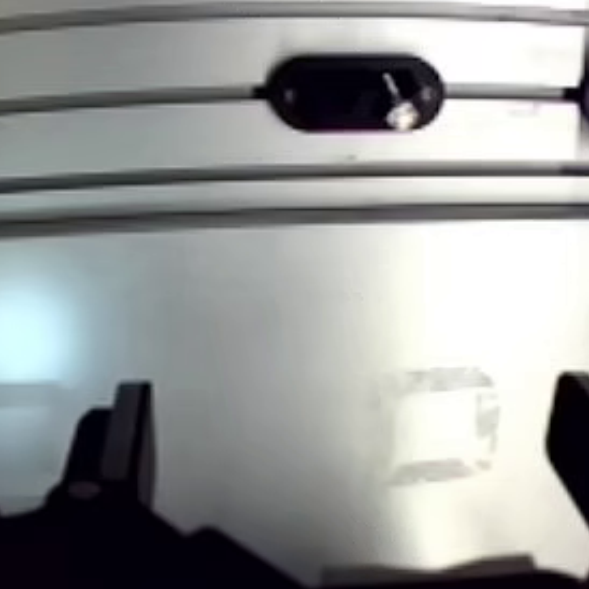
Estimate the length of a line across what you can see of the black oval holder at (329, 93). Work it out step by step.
True size ≈ 4.6 cm
Edge pixels: (351, 54), (351, 132)
Apparent size = 132 − 54 = 78 px
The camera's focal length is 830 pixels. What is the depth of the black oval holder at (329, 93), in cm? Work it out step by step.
Distance from the camera = focal length × true size ÷ apparent size = 830 × 4.6 ÷ 78 = 48.9 cm
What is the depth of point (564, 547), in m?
0.63
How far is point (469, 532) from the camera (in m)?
0.62
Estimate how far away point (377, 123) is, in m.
0.47
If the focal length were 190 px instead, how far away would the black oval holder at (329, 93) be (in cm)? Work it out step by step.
Distance from the camera = focal length × true size ÷ apparent size = 190 × 4.6 ÷ 78 = 11.2 cm
